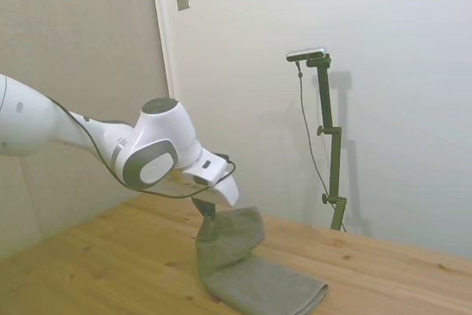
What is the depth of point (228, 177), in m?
0.693
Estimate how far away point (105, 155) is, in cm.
64.7
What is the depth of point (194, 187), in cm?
73.9
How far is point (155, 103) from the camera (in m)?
0.626
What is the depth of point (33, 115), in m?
0.455
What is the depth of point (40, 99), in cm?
47.5
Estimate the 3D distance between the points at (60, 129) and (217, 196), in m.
0.335
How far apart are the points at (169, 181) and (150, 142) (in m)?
0.200
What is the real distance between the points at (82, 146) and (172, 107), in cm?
19.1
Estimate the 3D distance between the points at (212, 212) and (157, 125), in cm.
30.3
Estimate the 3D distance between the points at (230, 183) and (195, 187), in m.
0.086
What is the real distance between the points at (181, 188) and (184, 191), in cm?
1.1
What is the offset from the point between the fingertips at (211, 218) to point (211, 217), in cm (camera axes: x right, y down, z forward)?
-0.1, -0.6, -2.1
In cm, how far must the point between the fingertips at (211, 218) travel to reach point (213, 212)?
2.9
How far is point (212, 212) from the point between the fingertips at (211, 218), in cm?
3.2
